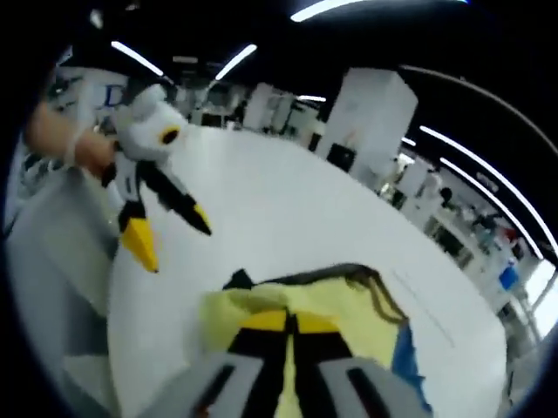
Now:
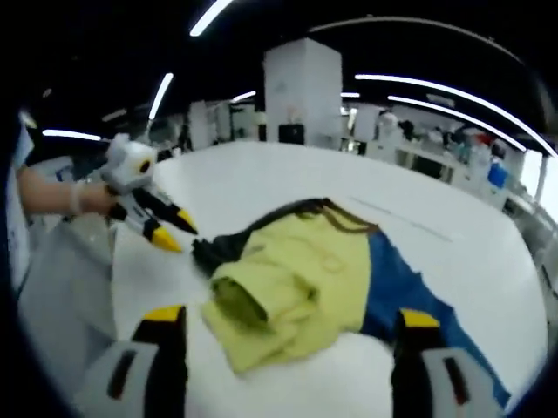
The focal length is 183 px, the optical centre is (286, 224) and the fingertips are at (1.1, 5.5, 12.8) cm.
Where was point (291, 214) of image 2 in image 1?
[342, 277]
